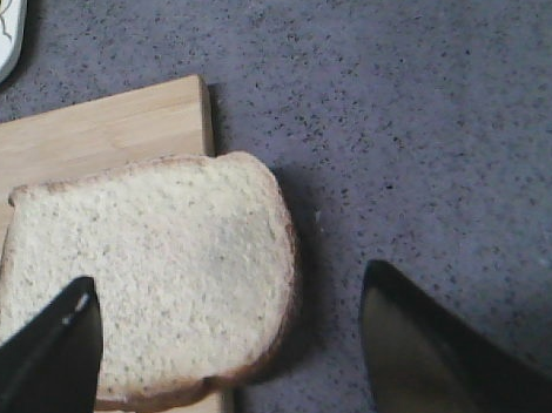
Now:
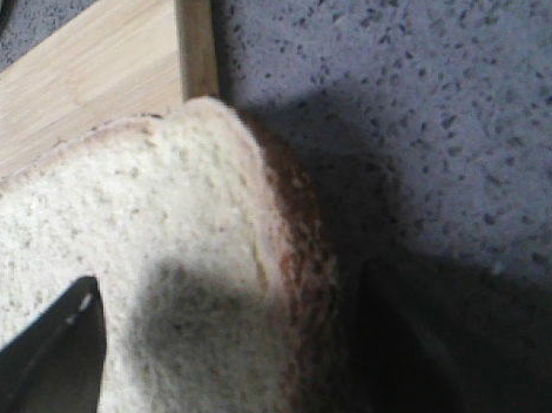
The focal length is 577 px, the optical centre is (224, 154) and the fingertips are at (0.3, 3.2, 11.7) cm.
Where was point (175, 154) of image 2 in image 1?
[221, 176]
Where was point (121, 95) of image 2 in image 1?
[156, 147]
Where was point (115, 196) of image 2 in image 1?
[176, 194]
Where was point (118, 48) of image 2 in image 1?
[153, 120]
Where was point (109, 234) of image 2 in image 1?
[171, 213]
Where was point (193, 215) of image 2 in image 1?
[232, 206]
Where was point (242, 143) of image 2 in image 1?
[265, 175]
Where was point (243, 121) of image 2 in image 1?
[264, 166]
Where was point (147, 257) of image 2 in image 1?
[200, 226]
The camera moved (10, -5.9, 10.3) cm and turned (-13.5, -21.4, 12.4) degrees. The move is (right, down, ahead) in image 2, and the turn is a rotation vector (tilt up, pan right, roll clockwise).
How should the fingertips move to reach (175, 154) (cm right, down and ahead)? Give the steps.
Same point in image 1: (221, 176)
Lens distortion: small
Without the rotation = (221, 176) rotated by (13.5, 21.4, -12.4) degrees = (438, 10)
Shift in x = 438 − 175 = 263 px
Pixels from centre = 438 − 224 = 214 px
Depth = (focal length × move right − pixels from centre × move ahead) / shift = (577 × 10 − 214 × 10.3) / 263 = (5770 − 2204.2) / 263 = 3565.8 / 263 = 13.6 cm
Right of the camera = (x − centre x) × depth / focal length = (175 − 224) × 13.6 / 577 = -1.2 cm
Down from the camera = (y − centre y) × depth / focal length = (154 − 154) × 13.6 / 577 = 0.0 cm
Offset = (right, down, depth) − fingertips = (-1.2, 0.0, 13.6) − (0.3, 3.2, 11.7) = (-1.5, -3.2, 1.9) cm
Between the fingers? no
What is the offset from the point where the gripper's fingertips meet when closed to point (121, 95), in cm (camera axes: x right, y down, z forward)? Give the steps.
Same point in image 1: (156, 147)
Lens distortion: small
Without the rotation = (156, 147) rotated by (13.5, 21.4, -12.4) degrees = (360, -3)
Shift in x = 360 − 121 = 239 px
Pixels from centre = 360 − 224 = 136 px
Depth = (focal length × move right − pixels from centre × move ahead) / shift = (577 × 10 − 136 × 10.3) / 239 = (5770 − 1400.8) / 239 = 4369.2 / 239 = 18.3 cm
Right of the camera = (x − centre x) × depth / focal length = (121 − 224) × 18.3 / 577 = -3.3 cm
Down from the camera = (y − centre y) × depth / focal length = (95 − 154) × 18.3 / 577 = -1.9 cm
Offset = (right, down, depth) − fingertips = (-3.3, -1.9, 18.3) − (0.3, 3.2, 11.7) = (-3.6, -5.1, 6.6) cm
Between the fingers? no
